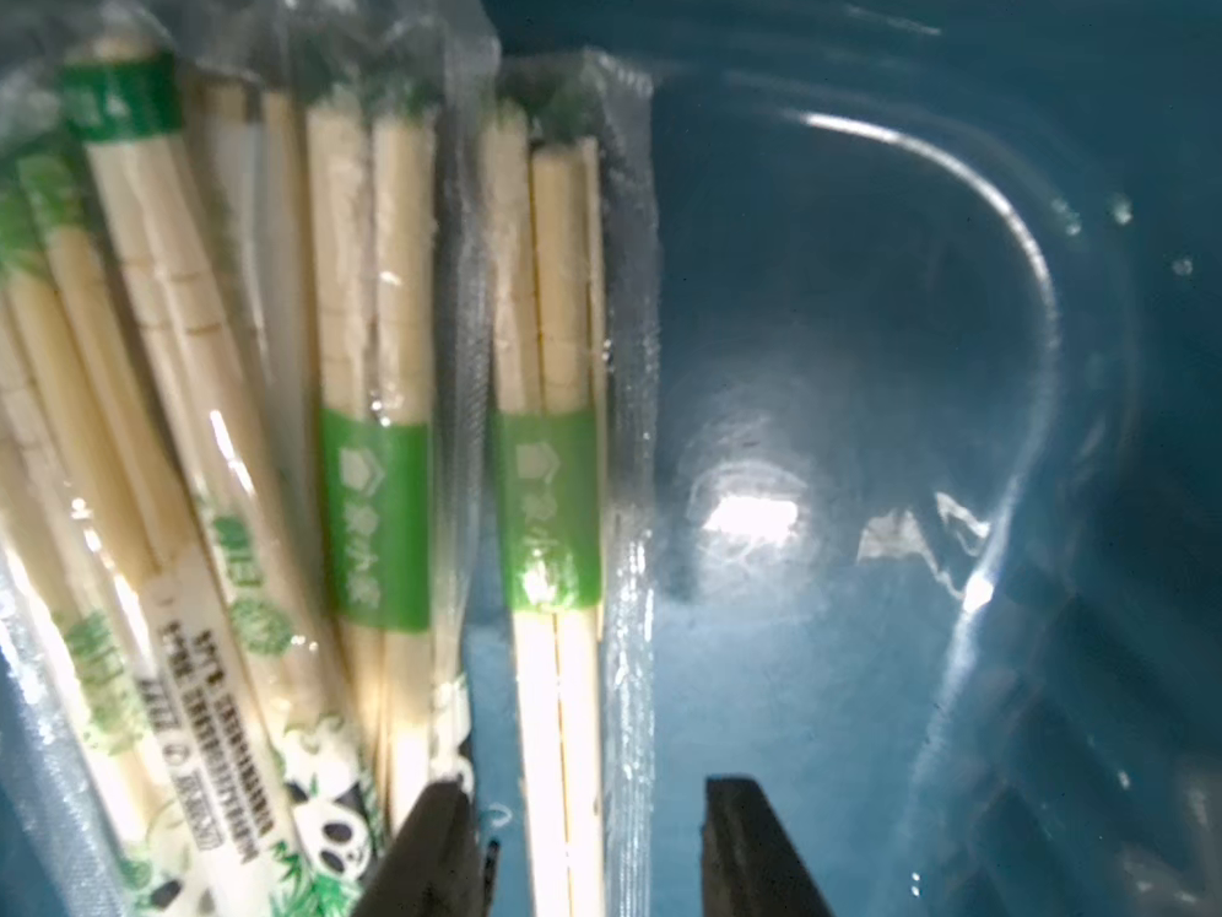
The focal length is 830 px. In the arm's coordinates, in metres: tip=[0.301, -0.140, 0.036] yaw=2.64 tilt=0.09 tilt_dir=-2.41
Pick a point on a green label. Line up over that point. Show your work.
Green label: at (377, 459)
Spot straight below the gripper: (587, 721)
Gap right in the image: about -0.023 m
Gap up in the image: about 0.040 m
Image right, in the arm's axes = (cos(yaw), sin(yaw)) = (cos(2.64), sin(2.64)) = (-0.877, 0.481)
Image up, in the arm's axes = (-sin(yaw), cos(yaw)) = (-0.481, -0.877)
Move = gap right * image right + gap up * image up = -0.023 * (-0.877, 0.481) + 0.040 * (-0.481, -0.877) = (0.001, -0.046) m
New position = tip + move = (0.301, -0.140) + (0.001, -0.046) = (0.302, -0.186) m
Distance to move = sqrt(0.001^2 + (-0.046)^2) = 0.046 m
Already lined up (within 0.02 m)? 0.046 >= 0.02, so no
